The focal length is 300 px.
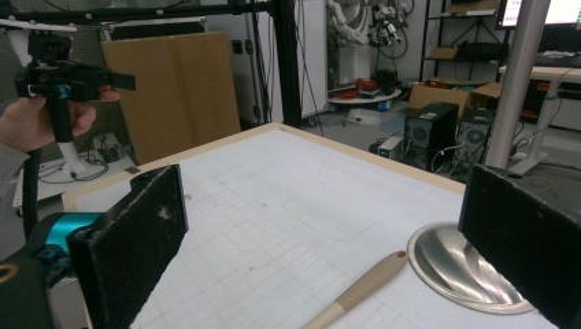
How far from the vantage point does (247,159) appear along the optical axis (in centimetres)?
68.7

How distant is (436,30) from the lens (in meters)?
3.03

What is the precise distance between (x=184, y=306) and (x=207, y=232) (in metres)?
0.13

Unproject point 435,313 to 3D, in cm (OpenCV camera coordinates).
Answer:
(15.0, 15.5, 30.7)

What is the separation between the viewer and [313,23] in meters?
2.46

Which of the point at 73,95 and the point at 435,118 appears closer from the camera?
the point at 73,95

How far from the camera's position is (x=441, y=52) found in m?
2.83

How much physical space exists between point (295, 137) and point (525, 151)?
5.994 feet

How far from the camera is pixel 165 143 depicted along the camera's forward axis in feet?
6.66

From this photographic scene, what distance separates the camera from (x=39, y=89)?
1.276 ft

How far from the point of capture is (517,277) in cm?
6.7

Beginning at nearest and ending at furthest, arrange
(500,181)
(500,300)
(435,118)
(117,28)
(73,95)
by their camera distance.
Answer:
(500,181), (500,300), (73,95), (435,118), (117,28)

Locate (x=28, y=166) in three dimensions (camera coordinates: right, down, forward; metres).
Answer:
(-0.419, 0.004, 0.472)

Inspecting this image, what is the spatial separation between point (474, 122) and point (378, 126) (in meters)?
1.02

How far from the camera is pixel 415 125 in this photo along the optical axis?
1703 millimetres

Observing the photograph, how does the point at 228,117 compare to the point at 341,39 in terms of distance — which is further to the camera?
the point at 341,39

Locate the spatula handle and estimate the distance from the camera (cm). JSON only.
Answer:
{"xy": [356, 291], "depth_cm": 32.6}

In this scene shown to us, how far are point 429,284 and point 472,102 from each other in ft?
7.74
